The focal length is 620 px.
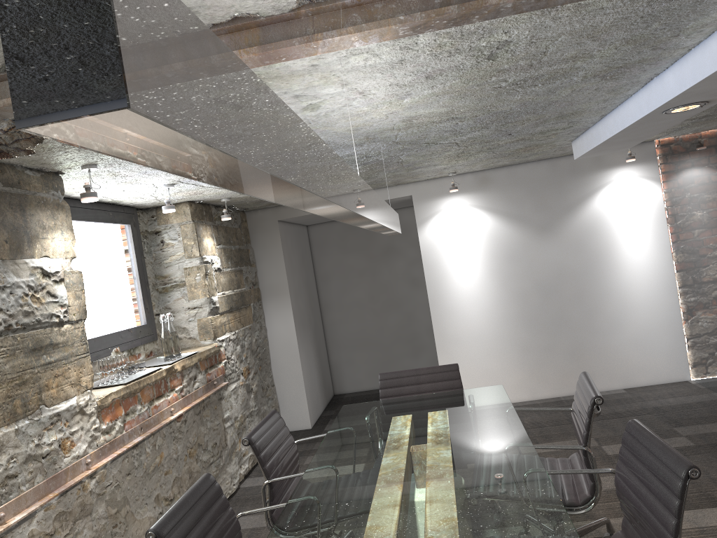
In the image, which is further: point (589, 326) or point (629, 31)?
point (589, 326)

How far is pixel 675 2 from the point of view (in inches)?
75.6

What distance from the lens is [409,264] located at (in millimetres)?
7131

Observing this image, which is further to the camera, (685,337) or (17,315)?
(685,337)

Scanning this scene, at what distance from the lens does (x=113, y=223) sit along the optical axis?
414 cm

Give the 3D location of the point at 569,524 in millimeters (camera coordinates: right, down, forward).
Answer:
(580, 702, 1707)

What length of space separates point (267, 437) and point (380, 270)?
4436 millimetres

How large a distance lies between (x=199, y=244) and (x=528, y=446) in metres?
2.99

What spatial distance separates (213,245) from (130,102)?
462 centimetres

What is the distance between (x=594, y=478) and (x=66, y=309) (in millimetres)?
2386

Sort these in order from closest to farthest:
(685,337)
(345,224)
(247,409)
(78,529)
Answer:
1. (78,529)
2. (247,409)
3. (685,337)
4. (345,224)

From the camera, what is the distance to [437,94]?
2.60m

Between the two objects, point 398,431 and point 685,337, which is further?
point 685,337

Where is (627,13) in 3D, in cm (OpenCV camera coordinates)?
(85, -80, 196)

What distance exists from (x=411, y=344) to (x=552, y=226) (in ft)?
7.54

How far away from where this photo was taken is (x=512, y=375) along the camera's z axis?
569 cm

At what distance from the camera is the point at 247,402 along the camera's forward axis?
505 centimetres

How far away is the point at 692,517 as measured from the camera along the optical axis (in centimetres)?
307

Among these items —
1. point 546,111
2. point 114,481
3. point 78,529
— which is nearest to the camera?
point 78,529

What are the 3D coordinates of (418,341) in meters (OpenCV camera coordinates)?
(0.69, 0.83, 7.15)

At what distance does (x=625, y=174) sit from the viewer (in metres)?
5.51

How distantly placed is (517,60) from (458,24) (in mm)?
813

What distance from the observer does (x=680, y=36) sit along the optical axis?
91.1 inches
